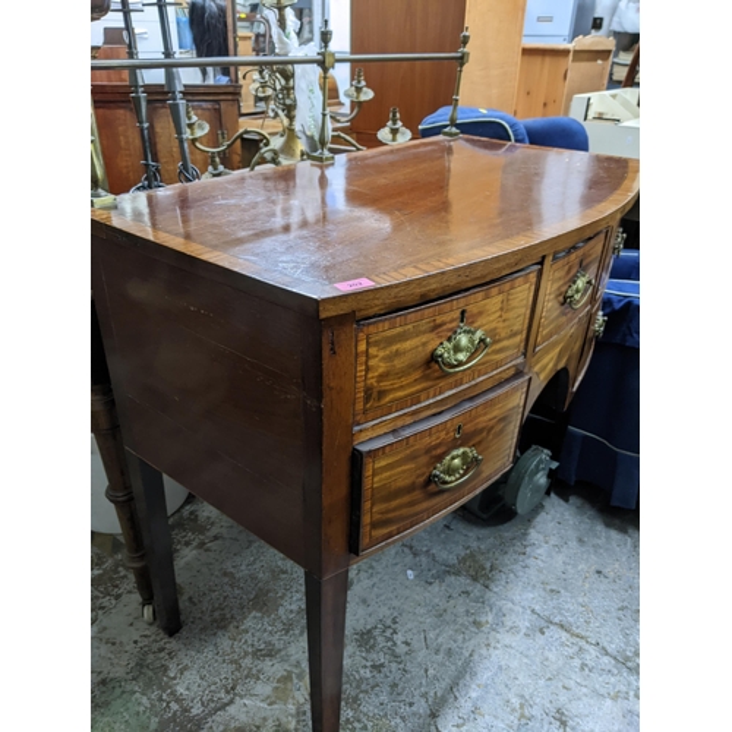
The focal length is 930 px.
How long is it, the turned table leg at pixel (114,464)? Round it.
77 centimetres.

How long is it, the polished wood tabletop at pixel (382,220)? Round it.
111 centimetres.

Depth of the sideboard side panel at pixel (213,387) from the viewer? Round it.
178 centimetres.

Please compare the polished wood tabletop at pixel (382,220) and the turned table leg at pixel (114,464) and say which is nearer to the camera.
The polished wood tabletop.

